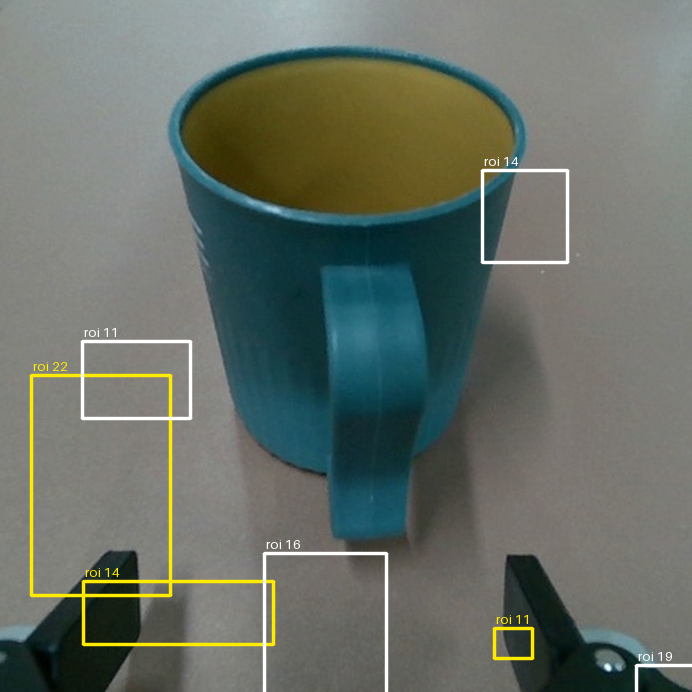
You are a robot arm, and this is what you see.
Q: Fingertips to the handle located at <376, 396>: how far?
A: 7.2 cm.
